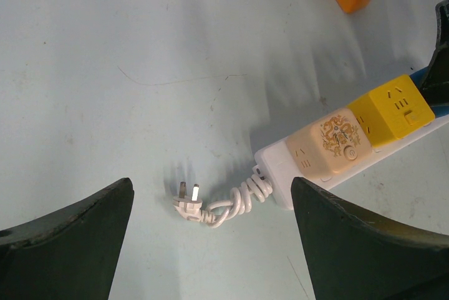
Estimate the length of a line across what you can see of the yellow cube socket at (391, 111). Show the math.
Actual span ≈ 5.8 cm
Edge pixels: (376, 88), (406, 135)
Span in the image = sqrt((406 - 376)^2 + (135 - 88)^2) = 56 px
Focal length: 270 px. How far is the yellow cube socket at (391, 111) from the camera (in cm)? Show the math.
Depth = focal length * actual span / span in the image = 270 * 5.8 / 56 = 28.0 cm
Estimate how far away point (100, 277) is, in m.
0.105
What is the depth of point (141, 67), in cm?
34.4
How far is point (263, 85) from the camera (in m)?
0.365
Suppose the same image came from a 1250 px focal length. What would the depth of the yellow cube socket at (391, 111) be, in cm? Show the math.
Depth = focal length * actual span / span in the image = 1250 * 5.8 / 56 = 129.5 cm
